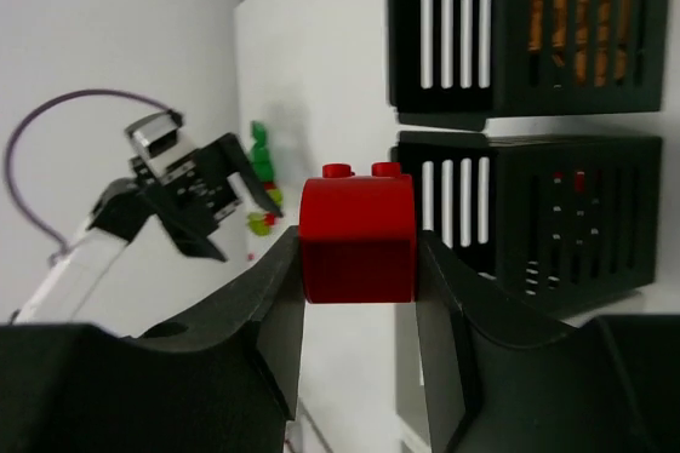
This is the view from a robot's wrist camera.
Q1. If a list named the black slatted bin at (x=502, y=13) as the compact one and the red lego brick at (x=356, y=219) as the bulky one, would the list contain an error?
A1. Yes

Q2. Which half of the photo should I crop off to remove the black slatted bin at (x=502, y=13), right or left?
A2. Right

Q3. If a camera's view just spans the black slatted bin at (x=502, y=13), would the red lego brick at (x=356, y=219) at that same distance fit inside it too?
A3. Yes

